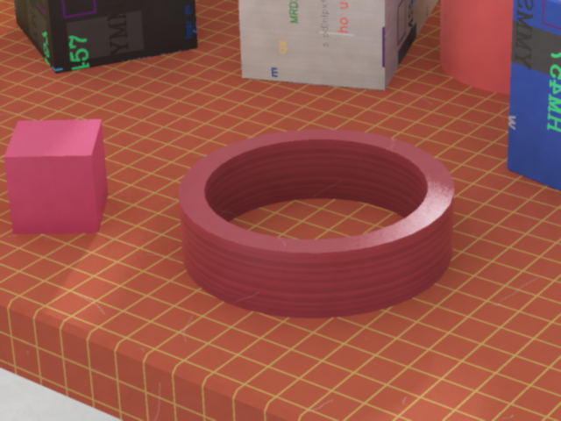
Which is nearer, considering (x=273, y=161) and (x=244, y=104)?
(x=273, y=161)

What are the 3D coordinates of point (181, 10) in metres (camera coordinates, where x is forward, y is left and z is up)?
(0.721, 0.044, 0.089)

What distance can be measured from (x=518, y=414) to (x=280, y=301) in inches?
3.56

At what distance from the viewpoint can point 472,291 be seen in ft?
1.751

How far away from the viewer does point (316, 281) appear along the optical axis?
20.28 inches

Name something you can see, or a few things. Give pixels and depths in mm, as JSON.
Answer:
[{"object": "cube", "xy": [56, 176], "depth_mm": 568}]

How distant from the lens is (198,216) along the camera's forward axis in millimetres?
535

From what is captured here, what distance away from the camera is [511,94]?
0.597 metres

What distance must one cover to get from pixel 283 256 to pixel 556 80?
5.20 inches

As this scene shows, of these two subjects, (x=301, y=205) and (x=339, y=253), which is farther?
(x=301, y=205)

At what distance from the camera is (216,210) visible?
1.877ft

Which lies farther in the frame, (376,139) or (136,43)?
(136,43)

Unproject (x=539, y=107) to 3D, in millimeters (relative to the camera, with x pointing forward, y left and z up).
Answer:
(589, -94, 37)

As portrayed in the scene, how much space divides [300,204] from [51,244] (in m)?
0.091

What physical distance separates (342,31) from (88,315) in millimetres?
204

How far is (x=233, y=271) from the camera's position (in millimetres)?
524

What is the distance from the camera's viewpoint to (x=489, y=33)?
26.33 inches

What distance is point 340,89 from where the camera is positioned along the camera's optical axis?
0.687 m
